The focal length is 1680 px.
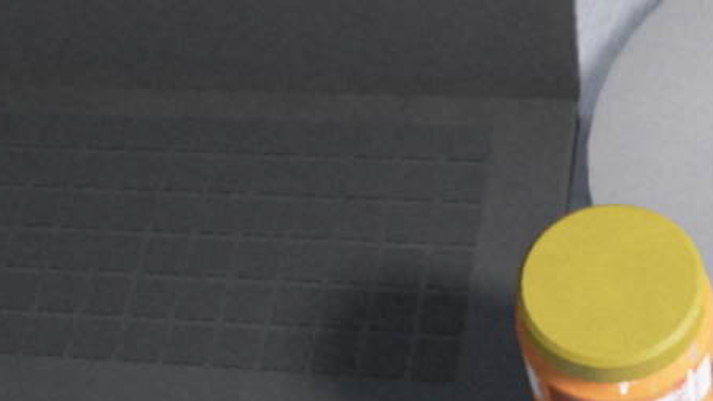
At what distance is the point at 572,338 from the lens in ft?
1.632

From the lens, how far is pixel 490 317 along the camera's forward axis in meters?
0.614

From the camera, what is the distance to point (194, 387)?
0.623m

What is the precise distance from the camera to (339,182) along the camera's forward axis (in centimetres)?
65.9

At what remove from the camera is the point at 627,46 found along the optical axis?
662 millimetres

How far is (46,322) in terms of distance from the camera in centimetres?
65.1

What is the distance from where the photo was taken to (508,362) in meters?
0.603

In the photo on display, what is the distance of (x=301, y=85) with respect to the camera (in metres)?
0.686
